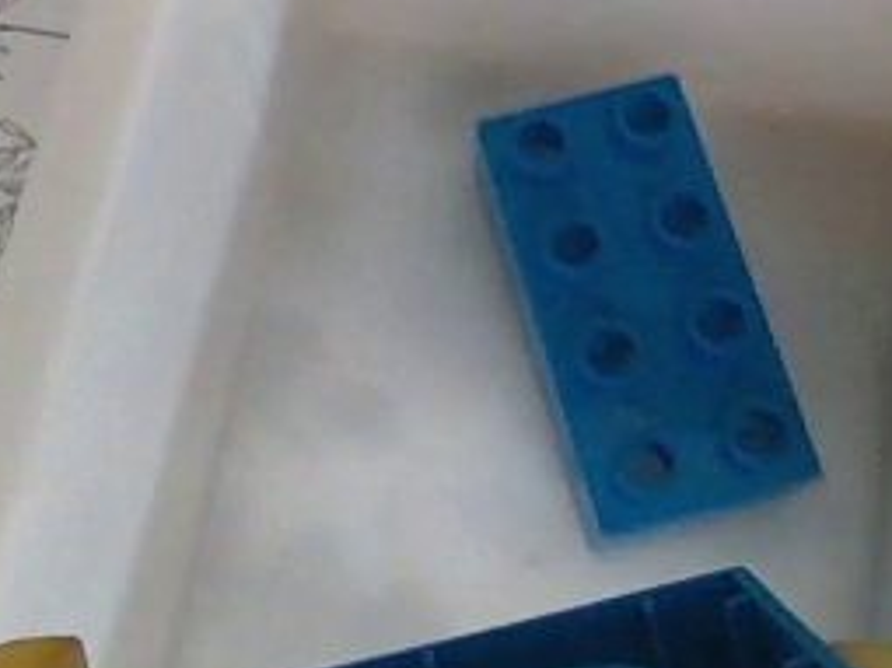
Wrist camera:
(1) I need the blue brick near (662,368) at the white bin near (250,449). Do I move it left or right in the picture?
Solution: Left.
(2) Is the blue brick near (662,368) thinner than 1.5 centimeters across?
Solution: No.
